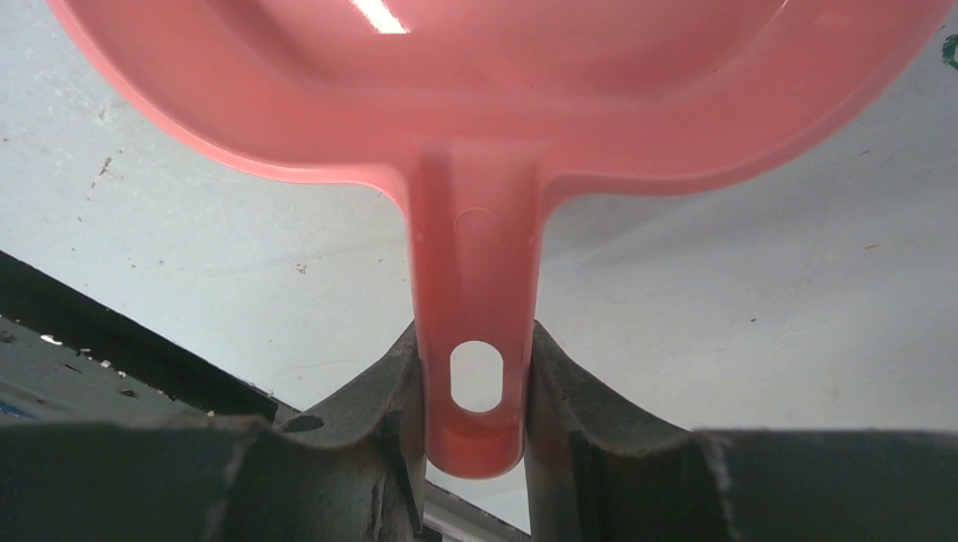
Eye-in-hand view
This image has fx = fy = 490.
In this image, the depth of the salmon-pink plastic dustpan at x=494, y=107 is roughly 0.11 metres.
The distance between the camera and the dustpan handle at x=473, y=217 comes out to 0.10 metres.
